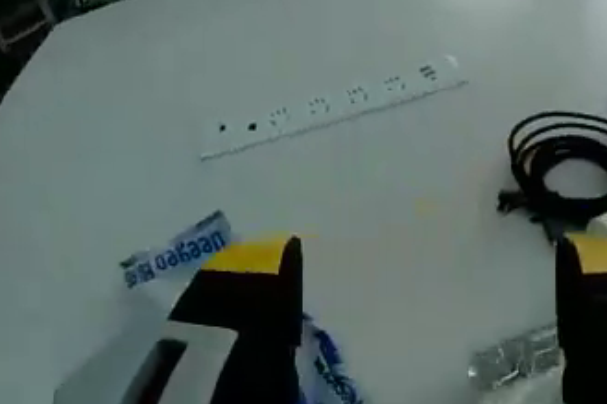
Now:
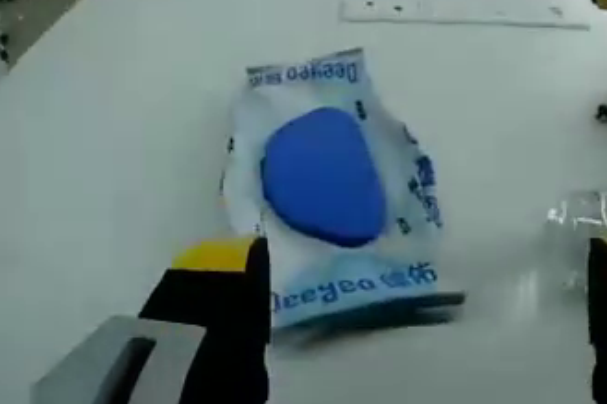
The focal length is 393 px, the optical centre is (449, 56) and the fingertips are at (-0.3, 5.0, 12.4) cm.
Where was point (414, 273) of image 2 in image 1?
out of view
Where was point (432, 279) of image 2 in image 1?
out of view
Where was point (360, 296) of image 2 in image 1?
out of view
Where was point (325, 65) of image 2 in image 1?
[189, 244]
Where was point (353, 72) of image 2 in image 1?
[219, 241]
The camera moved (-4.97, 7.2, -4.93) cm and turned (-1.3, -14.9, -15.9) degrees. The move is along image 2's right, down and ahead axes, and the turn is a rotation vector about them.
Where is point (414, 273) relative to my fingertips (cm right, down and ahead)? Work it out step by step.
Match in image 1: out of view, so can't triangulate
Depth by eye ≈ 18.6 cm
Right of the camera ≈ -1.9 cm
Down from the camera ≈ 11.6 cm
Offset = (right, down, depth) − fingertips = (-1.9, 11.6, 18.6) − (-0.3, 5.0, 12.4) = (-1.6, 6.6, 6.2) cm
Between the fingers? no
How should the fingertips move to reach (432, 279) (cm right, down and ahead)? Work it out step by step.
Match in image 1: out of view, so can't triangulate
Depth by eye ≈ 18.5 cm
Right of the camera ≈ -0.9 cm
Down from the camera ≈ 11.9 cm
Offset = (right, down, depth) − fingertips = (-0.9, 11.9, 18.5) − (-0.3, 5.0, 12.4) = (-0.6, 6.9, 6.1) cm
Between the fingers? no
